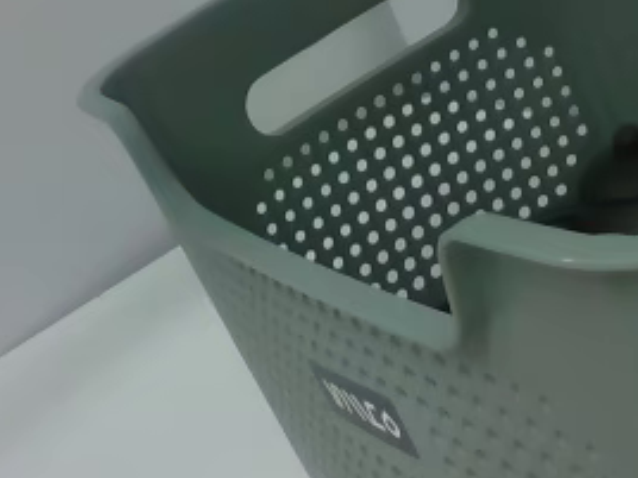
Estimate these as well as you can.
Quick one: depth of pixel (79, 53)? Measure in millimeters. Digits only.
833
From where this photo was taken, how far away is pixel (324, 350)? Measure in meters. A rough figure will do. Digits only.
0.44
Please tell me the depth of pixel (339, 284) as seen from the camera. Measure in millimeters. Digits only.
391
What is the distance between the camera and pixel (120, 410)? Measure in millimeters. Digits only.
729
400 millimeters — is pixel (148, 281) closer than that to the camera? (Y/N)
N.
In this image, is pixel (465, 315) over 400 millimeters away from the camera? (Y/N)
N.
